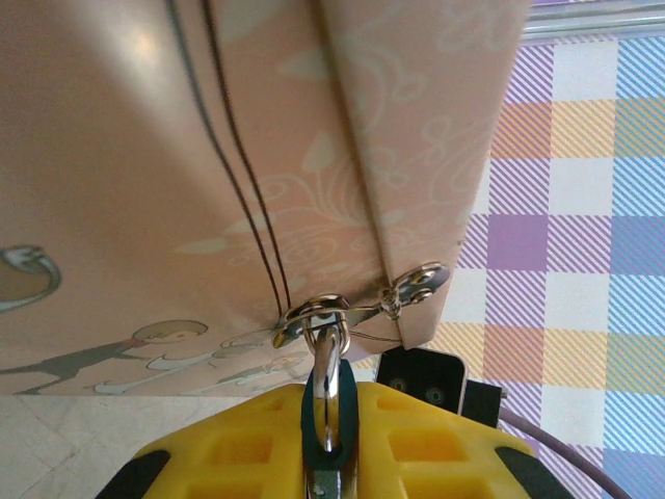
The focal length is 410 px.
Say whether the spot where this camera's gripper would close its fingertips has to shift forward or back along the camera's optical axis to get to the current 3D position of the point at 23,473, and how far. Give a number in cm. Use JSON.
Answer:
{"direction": "forward", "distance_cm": 6.2}

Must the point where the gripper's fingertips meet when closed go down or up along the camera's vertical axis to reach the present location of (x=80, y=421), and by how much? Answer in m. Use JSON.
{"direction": "down", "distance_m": 0.041}

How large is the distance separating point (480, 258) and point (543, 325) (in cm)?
14.2

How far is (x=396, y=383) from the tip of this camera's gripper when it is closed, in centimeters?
11.7

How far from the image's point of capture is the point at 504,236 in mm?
648

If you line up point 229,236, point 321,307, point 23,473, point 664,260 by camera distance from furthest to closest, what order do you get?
point 664,260 → point 23,473 → point 321,307 → point 229,236

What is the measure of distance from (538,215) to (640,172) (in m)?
0.15

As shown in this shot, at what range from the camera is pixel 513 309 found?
0.64m

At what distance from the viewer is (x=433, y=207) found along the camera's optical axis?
0.07 meters

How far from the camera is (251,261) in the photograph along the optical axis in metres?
0.07

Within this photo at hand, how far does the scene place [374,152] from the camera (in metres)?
0.05

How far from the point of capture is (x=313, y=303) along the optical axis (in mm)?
91

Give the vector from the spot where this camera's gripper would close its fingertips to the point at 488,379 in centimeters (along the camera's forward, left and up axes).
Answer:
(55.8, -26.0, -17.2)

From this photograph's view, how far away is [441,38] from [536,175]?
0.69 meters

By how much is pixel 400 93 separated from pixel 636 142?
2.428 ft

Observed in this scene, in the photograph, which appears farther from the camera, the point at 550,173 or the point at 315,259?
the point at 550,173

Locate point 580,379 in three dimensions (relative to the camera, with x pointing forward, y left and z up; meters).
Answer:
(0.622, -0.391, -0.199)

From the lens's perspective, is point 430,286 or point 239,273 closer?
point 239,273

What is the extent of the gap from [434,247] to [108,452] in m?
0.20

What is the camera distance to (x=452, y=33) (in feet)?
0.13

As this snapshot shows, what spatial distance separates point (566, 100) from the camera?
63.1 cm

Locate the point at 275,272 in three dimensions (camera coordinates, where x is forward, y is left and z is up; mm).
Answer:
(75, 9, -4)

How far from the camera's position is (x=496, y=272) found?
2.133ft

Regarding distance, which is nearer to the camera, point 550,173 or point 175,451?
point 175,451

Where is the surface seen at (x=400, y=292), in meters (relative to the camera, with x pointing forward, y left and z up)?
(0.099, -0.018, -0.010)

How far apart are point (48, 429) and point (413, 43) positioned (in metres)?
0.20

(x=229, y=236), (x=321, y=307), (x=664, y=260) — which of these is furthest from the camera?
(x=664, y=260)
